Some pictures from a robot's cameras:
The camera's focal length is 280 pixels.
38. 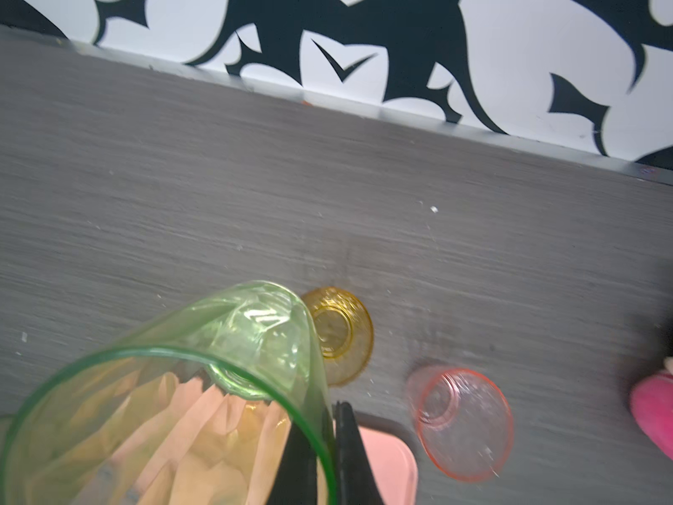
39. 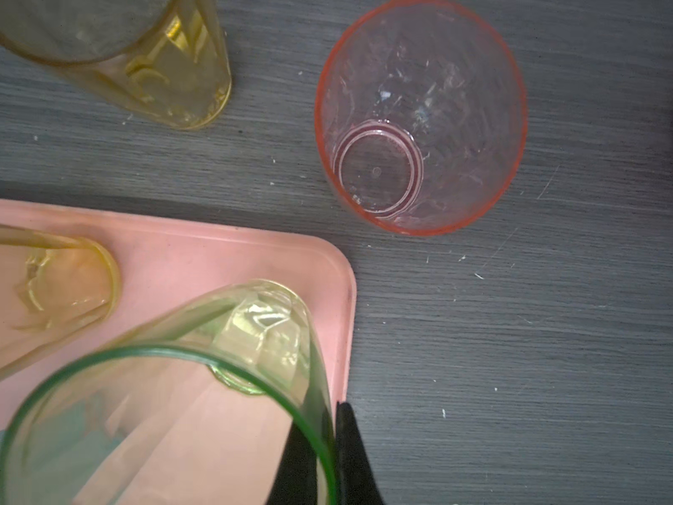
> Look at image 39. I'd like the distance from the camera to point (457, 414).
roughly 0.210 metres
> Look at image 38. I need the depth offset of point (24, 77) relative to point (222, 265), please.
roughly 0.056 metres
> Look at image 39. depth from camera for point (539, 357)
roughly 0.213 metres
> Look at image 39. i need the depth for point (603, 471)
roughly 0.219 metres
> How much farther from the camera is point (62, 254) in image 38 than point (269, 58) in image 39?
0.169 metres
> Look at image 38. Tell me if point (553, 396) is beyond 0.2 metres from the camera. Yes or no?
yes
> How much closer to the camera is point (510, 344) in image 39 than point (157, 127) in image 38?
0.191 metres
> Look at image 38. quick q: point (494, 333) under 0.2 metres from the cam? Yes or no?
no
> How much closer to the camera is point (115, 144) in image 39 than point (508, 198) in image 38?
0.202 metres
